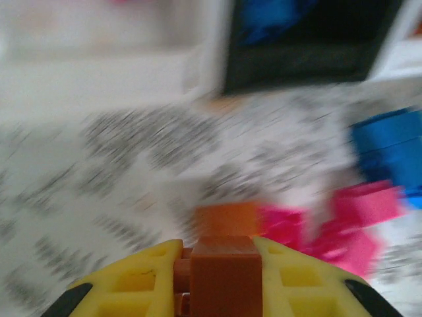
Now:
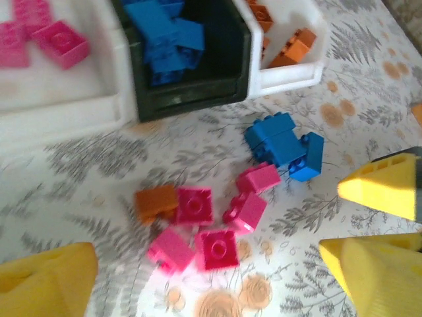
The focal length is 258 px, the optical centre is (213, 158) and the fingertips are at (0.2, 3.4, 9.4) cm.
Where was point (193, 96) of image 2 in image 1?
[300, 68]
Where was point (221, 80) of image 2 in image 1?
[345, 47]
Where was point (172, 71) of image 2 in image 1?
[267, 27]
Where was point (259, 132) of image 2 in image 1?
[384, 133]
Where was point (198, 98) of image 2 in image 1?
[306, 72]
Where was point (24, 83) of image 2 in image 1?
[60, 15]
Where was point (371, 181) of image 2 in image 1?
out of view
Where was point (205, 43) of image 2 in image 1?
out of view
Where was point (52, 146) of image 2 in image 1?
[90, 115]
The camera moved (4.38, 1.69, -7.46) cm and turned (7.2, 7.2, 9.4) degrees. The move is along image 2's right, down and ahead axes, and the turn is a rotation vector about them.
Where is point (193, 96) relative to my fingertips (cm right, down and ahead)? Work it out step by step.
In image 1: (300, 68)
Lens distortion: small
With the camera's turn undone = (300, 68) rotated by (-7.2, -7.2, -9.4) degrees = (251, 96)
Shift in x = 251 - 193 = 58 px
Pixels from centre = 251 - 213 = 38 px
Depth = (focal length × move right - pixels from centre × move ahead) / shift = (258 × 4.38 - 38 × (-7.46)) / 58 = (1130.04 - (-283.48)) / 58 = 1413.52 / 58 = 24.4 cm
Right of the camera = (x - centre x) × depth / focal length = (193 - 213) × 24.4 / 258 = -1.9 cm
Down from the camera = (y - centre y) × depth / focal length = (96 - 158) × 24.4 / 258 = -5.9 cm
Offset = (right, down, depth) - fingertips = (-1.9, -5.9, 24.4) - (0.2, 3.4, 9.4) = (-2.1, -9.3, 15.0) cm
If I closed now, would that point be between the fingertips? no
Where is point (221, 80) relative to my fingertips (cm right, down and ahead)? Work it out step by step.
In image 1: (345, 47)
Lens distortion: small
With the camera's turn undone = (345, 47) rotated by (-7.2, -7.2, -9.4) degrees = (286, 72)
Shift in x = 286 - 221 = 65 px
Pixels from centre = 286 - 213 = 73 px
Depth = (focal length × move right - pixels from centre × move ahead) / shift = (258 × 4.38 - 73 × (-7.46)) / 65 = (1130.04 - (-544.58)) / 65 = 1674.62 / 65 = 25.8 cm
Right of the camera = (x - centre x) × depth / focal length = (221 - 213) × 25.8 / 258 = 0.8 cm
Down from the camera = (y - centre y) × depth / focal length = (80 - 158) × 25.8 / 258 = -7.8 cm
Offset = (right, down, depth) - fingertips = (0.8, -7.8, 25.8) - (0.2, 3.4, 9.4) = (0.6, -11.2, 16.4) cm
If I closed now, would that point be between the fingertips? no
